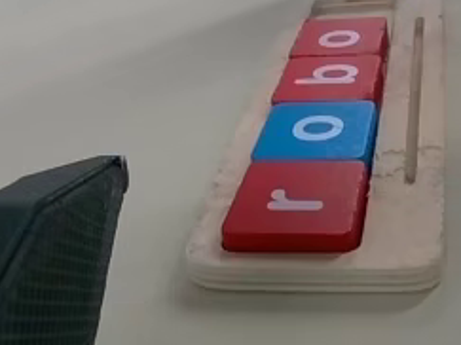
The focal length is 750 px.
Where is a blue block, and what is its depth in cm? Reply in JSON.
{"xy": [315, 131], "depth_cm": 21.3}
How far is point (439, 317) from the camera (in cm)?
16.6
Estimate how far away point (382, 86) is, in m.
0.244
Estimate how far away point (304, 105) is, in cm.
22.7
